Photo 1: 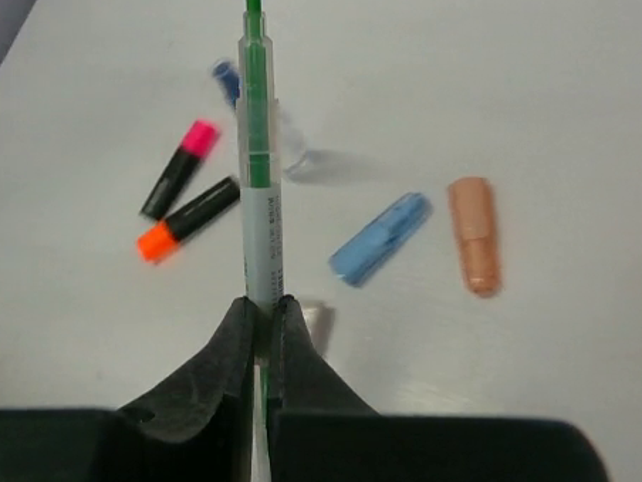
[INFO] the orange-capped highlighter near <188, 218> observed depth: 0.476 metres
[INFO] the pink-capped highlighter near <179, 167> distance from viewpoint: 0.504 metres
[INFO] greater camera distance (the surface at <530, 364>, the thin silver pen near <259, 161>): the surface at <530, 364>
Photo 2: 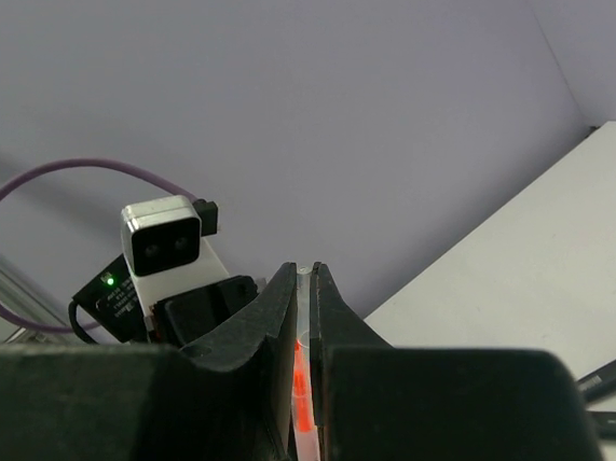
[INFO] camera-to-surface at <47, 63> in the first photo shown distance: 0.681 metres
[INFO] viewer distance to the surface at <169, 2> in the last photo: 0.631 metres
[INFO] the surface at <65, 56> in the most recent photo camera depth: 0.621 metres
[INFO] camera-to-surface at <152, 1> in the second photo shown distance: 0.625 metres
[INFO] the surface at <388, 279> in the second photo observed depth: 0.839 metres
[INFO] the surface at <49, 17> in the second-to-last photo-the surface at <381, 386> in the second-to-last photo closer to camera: the surface at <381, 386> in the second-to-last photo
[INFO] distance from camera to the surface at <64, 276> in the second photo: 0.688 metres
